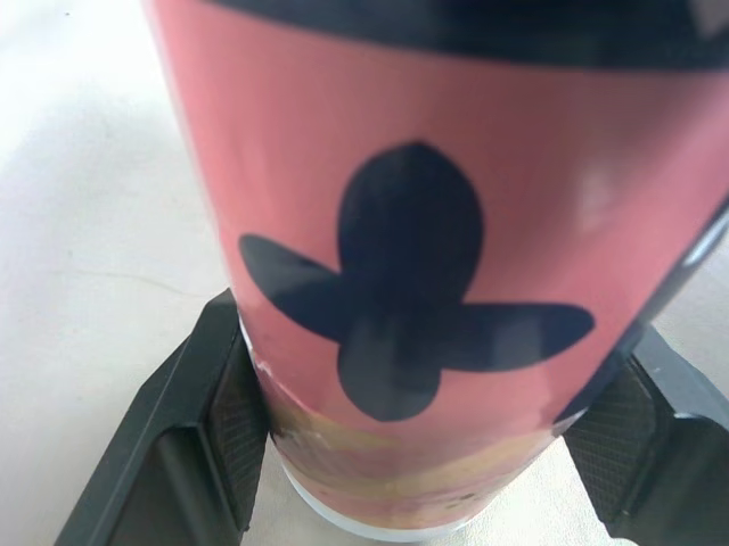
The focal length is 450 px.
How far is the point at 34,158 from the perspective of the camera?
14.9 cm

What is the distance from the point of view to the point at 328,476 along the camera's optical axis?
0.229ft

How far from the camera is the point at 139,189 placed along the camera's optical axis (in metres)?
0.142

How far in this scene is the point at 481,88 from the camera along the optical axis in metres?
0.037

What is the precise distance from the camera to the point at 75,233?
0.130 meters

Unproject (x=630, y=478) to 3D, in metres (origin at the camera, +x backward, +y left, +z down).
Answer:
(-0.063, -0.038, 0.029)

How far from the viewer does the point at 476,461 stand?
0.200ft

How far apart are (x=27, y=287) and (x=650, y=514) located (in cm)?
14.4

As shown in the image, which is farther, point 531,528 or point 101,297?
point 101,297

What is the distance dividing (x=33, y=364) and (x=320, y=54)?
0.352 ft

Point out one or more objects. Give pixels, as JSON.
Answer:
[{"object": "glossy pink tube", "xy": [432, 284]}]

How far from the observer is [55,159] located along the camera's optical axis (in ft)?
0.491

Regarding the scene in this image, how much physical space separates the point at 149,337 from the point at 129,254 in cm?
3.0

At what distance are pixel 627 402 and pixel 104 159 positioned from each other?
0.164 metres

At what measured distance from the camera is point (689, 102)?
0.039 m

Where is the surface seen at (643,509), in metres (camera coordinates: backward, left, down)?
(-0.063, -0.040, 0.034)

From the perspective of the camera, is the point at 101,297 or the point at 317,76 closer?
the point at 317,76

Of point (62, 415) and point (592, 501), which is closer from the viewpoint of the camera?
point (592, 501)
